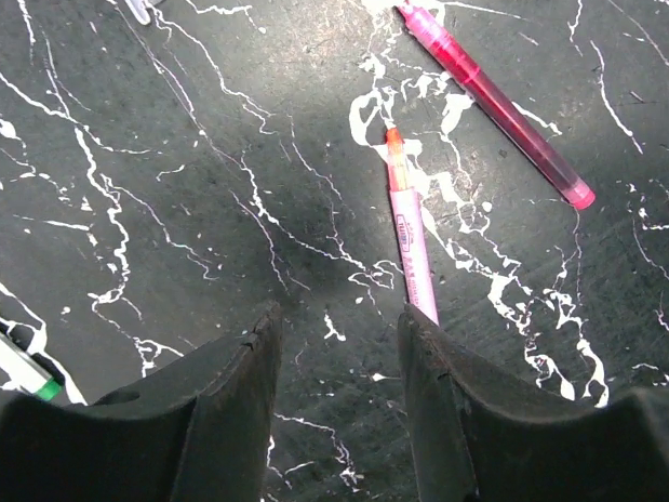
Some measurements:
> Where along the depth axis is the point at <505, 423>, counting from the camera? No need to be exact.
Roughly 5 cm.
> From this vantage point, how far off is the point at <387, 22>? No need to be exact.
About 19 cm from the camera.
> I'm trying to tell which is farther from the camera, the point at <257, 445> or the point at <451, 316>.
The point at <451, 316>, I'd say.
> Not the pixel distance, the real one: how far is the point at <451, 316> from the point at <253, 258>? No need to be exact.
Approximately 10 cm.
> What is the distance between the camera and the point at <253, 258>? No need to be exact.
21 cm.
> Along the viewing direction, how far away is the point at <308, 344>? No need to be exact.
It's about 23 cm away.
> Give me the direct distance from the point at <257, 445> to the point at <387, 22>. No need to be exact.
Somewhere around 16 cm.
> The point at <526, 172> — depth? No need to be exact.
It's 20 cm away.
